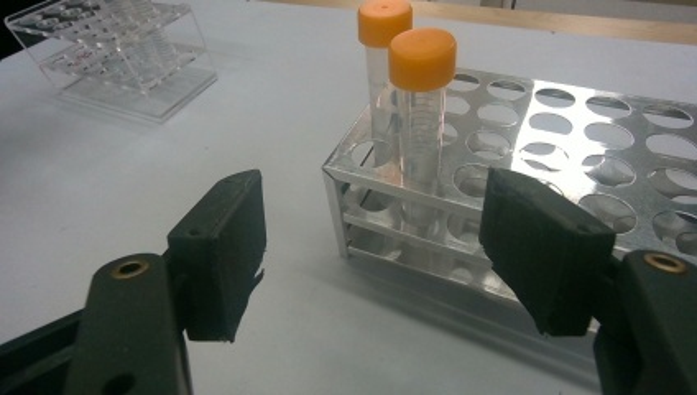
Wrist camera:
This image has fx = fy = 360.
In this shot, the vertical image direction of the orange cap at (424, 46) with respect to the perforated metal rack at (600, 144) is up.
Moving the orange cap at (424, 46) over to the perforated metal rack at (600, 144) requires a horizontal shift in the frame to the right.
